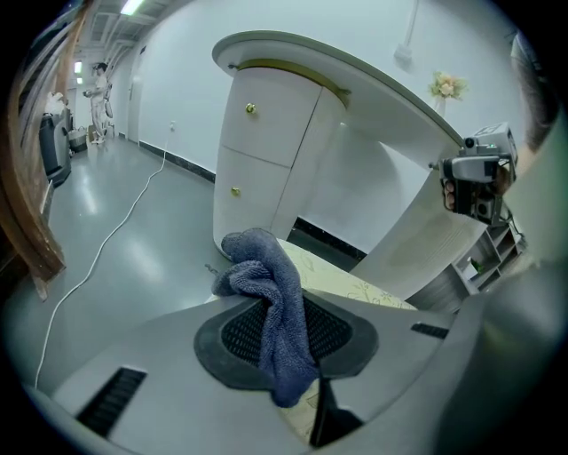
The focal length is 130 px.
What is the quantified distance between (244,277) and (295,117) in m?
0.35

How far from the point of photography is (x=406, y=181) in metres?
0.62

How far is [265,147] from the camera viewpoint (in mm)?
312

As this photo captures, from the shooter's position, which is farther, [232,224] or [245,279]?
[232,224]

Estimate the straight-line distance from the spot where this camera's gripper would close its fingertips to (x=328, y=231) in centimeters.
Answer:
89.8

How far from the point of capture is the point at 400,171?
604 millimetres

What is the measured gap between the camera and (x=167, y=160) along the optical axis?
3.862ft

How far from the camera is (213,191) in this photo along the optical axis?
3.289ft

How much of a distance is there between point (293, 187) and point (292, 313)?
376 millimetres

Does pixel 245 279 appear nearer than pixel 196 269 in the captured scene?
Yes

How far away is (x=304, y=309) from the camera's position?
8.8 cm

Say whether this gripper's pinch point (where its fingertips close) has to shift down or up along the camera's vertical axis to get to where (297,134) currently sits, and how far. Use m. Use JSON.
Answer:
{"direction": "up", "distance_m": 0.283}

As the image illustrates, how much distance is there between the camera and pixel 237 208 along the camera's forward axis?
1.403 ft

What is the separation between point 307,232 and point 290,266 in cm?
93.0

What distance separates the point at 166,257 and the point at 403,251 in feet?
3.28

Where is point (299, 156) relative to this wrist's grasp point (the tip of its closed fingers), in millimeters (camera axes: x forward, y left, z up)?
(234, -33, 244)

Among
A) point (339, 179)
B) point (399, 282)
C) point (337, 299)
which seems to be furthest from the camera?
point (339, 179)

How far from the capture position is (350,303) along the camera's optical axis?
0.244 ft

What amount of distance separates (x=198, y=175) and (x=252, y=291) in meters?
1.43

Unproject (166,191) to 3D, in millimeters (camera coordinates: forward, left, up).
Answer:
(796, 883, 258)

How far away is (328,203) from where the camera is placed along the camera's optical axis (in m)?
0.86

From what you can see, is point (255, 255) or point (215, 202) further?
point (215, 202)

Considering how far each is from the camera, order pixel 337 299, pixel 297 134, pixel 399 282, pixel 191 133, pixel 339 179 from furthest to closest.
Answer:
pixel 191 133 → pixel 339 179 → pixel 399 282 → pixel 297 134 → pixel 337 299

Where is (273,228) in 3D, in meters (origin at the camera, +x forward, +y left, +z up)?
(0.505, 0.041, -0.011)

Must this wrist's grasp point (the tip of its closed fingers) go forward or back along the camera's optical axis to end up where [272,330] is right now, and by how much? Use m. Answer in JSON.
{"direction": "back", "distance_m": 0.027}

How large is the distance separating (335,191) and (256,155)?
626mm

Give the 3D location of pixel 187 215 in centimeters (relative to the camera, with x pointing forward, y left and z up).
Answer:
(71.5, 59.0, 6.4)
